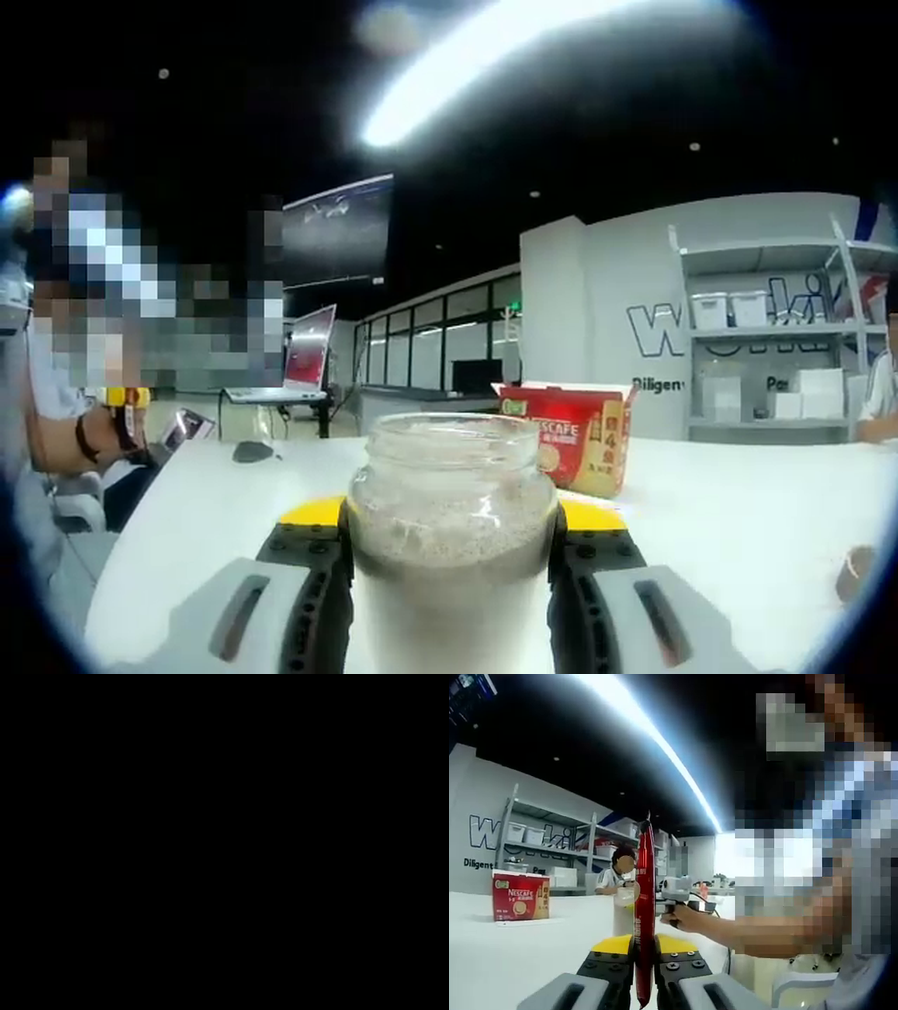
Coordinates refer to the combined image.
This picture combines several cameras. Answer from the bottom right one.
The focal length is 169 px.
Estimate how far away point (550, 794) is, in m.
2.60
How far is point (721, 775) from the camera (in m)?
2.65
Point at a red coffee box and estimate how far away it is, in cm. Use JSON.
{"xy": [521, 897], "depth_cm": 47.8}
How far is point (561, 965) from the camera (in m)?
0.27
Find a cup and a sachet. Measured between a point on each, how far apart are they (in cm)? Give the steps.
Cup: pixel (624, 912), depth ≈ 38.8 cm
Sachet: pixel (645, 904), depth ≈ 9.8 cm
Gap in the image plane ≈ 11.7 cm
Depth gap = 38.8 − 9.8 = 29.0 cm
Distance = √(gap in the image plane² + depth gap²) = √(11.7² + 29.0²) = 31.3 cm
